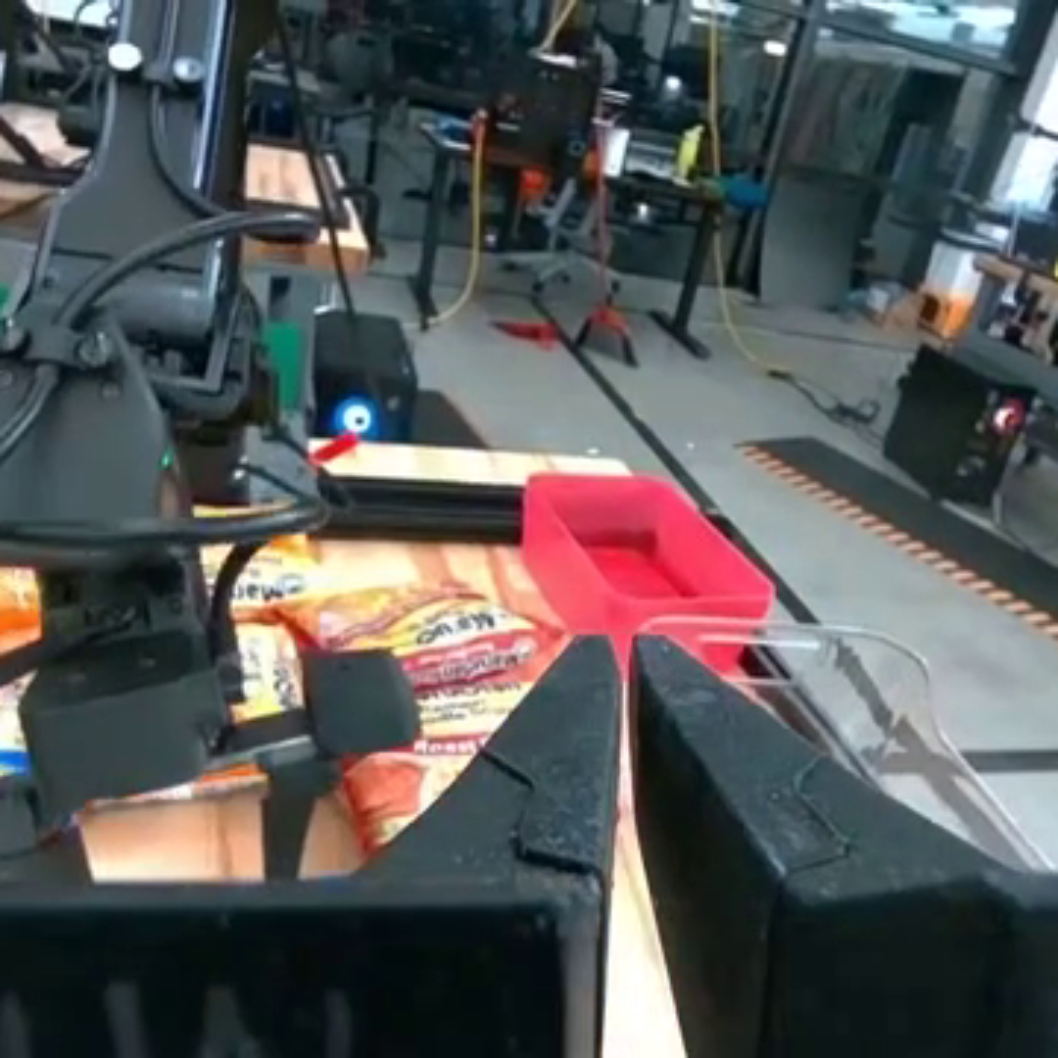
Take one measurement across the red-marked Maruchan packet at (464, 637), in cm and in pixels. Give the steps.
Actual span ≈ 15.1 cm
Endpoints: (304, 637), (556, 637)
Apparent span = 556 - 304 = 252 px
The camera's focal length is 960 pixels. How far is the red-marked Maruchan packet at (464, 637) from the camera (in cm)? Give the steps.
Distance from the camera = focal length × actual span / apparent span = 960 × 15.1 / 252 = 57.5 cm
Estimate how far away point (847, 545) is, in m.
3.07
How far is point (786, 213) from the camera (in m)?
5.42
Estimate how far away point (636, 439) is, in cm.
351.4
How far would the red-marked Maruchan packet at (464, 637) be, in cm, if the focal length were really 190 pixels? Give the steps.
Distance from the camera = focal length × actual span / apparent span = 190 × 15.1 / 252 = 11.4 cm
